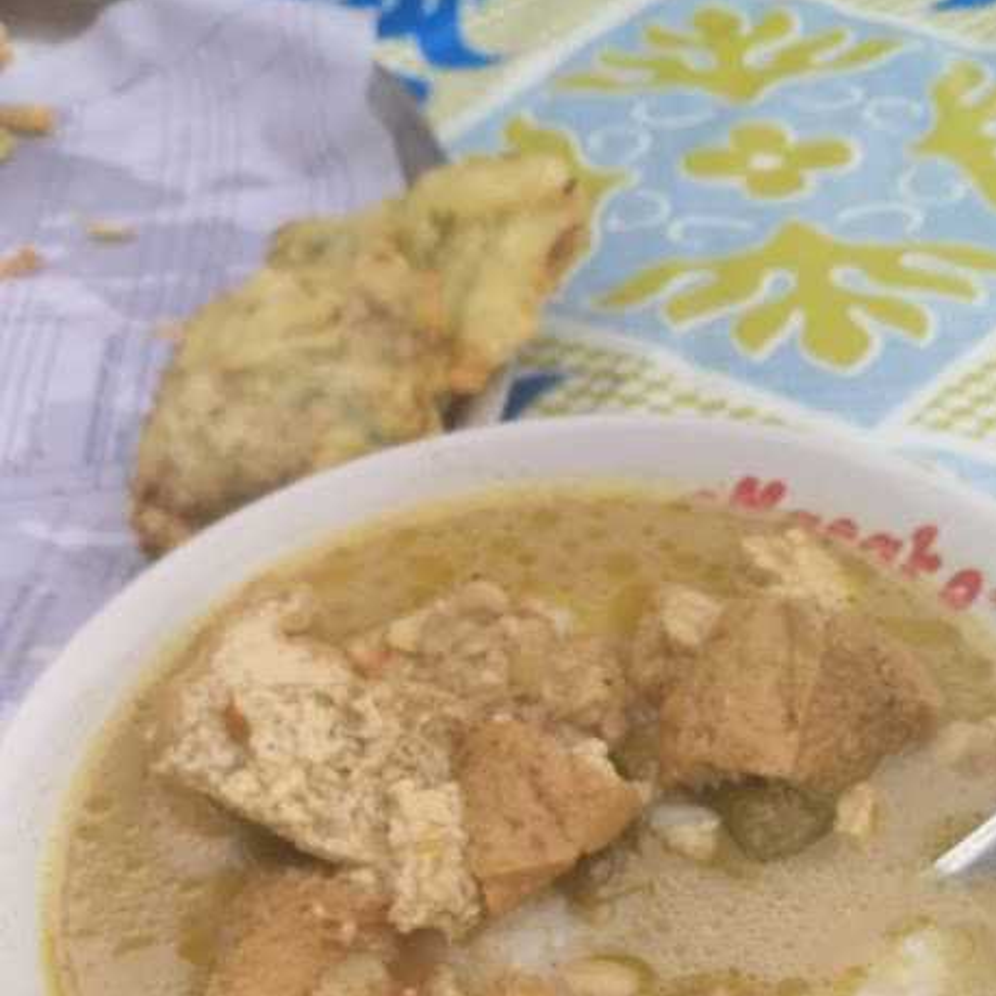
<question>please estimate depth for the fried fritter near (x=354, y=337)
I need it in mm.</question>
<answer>510 mm.</answer>
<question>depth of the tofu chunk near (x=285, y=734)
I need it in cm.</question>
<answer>40.8 cm.</answer>
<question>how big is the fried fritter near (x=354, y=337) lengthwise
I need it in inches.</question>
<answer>4.1 in.</answer>
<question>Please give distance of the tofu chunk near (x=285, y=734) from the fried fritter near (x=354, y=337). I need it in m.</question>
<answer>0.129 m.</answer>
